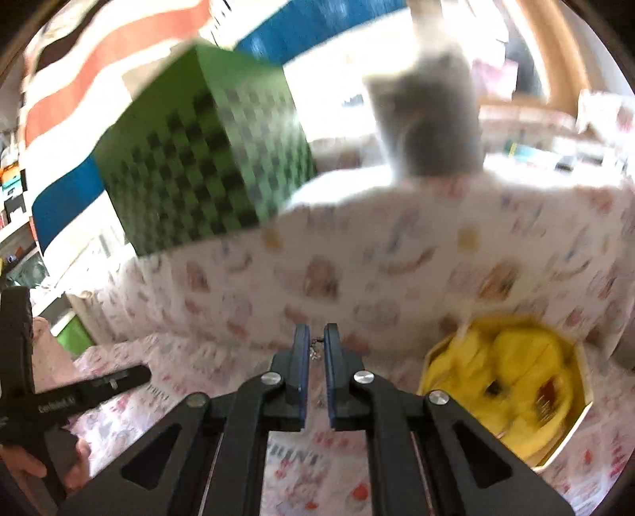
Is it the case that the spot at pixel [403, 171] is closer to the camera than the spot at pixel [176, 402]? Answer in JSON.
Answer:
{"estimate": true}
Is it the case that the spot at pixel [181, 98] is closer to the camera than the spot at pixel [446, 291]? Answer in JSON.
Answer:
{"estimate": true}
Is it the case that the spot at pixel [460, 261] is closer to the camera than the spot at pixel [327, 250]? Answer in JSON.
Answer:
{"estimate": true}
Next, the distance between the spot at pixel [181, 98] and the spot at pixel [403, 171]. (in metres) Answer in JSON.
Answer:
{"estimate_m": 0.151}
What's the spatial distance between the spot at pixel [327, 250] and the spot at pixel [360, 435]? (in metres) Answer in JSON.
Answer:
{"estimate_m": 0.139}
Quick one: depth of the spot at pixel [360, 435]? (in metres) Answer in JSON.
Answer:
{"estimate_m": 0.145}
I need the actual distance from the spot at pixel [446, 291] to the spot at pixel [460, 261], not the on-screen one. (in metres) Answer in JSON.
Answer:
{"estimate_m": 0.027}
